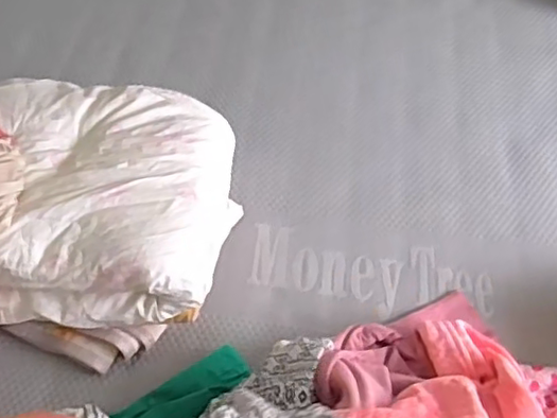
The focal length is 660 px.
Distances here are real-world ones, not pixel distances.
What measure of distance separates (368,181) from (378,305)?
0.24 m

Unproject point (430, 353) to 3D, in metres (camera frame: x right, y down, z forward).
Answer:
(0.210, 0.201, 0.922)

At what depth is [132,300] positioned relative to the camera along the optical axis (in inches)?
34.81

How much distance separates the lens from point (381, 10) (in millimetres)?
1444

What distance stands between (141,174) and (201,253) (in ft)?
0.47

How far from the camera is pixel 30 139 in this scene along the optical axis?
0.98 metres

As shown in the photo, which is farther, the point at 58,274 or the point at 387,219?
the point at 387,219

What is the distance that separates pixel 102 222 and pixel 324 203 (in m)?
0.41

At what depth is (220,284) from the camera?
3.417ft

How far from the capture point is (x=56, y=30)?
1.38 metres

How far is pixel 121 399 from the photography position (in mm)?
954

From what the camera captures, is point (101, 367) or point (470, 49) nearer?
point (101, 367)

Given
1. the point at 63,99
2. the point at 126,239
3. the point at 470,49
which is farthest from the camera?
the point at 470,49

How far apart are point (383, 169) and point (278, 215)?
0.22 meters

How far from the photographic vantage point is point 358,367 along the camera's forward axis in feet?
2.71

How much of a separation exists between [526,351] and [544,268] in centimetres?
15.6

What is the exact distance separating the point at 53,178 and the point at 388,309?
54.5 centimetres

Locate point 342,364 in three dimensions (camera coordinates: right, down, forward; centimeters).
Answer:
(7.7, 19.1, 81.1)

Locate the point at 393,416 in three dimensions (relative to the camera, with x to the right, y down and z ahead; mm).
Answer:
(123, 224, 715)

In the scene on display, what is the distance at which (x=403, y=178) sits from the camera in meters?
1.17

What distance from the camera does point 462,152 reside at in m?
1.21

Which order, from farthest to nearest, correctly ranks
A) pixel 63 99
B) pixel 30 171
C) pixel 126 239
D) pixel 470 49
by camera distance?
pixel 470 49 → pixel 63 99 → pixel 30 171 → pixel 126 239

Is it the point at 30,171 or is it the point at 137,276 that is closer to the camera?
the point at 137,276
